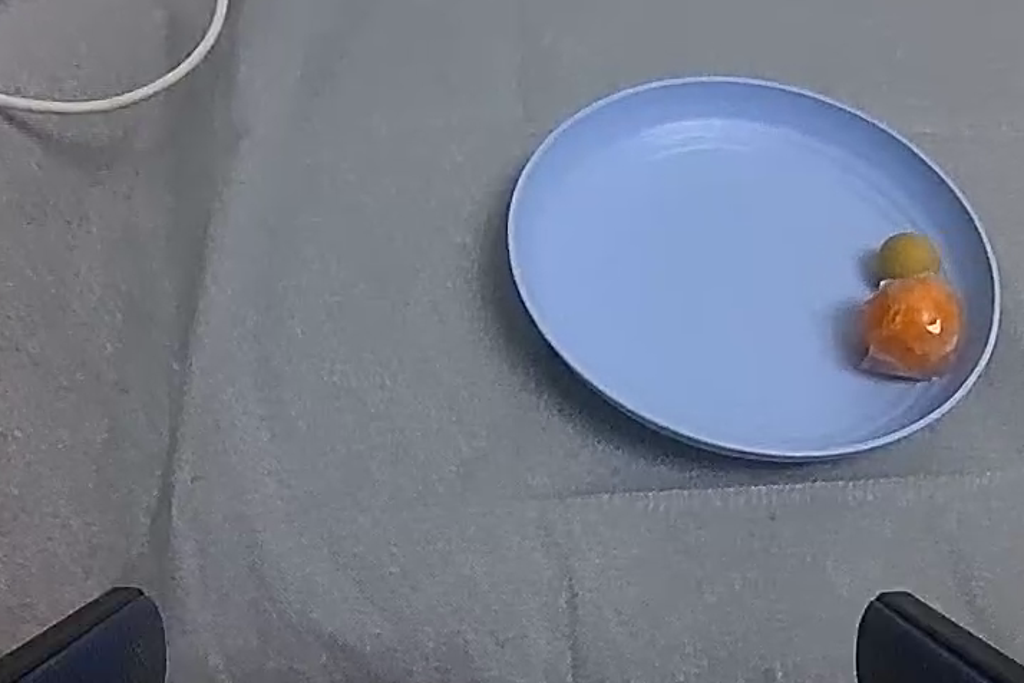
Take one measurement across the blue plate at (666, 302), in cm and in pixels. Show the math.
Physical size ≈ 20.1 cm
Edge pixels: (506, 220), (998, 318)
Size in pixels = sqrt((998 - 506)^2 + (318 - 220)^2) = 502 px
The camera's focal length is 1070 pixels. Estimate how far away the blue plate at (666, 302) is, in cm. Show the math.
Distance from the camera = focal length * physical size / size in pixels = 1070 * 20.1 / 502 = 42.8 cm
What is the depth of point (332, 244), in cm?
44.2
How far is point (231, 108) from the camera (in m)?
0.469
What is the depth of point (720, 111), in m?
0.470
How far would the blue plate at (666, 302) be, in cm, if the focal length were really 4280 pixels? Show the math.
Distance from the camera = focal length * physical size / size in pixels = 4280 * 20.1 / 502 = 171.4 cm
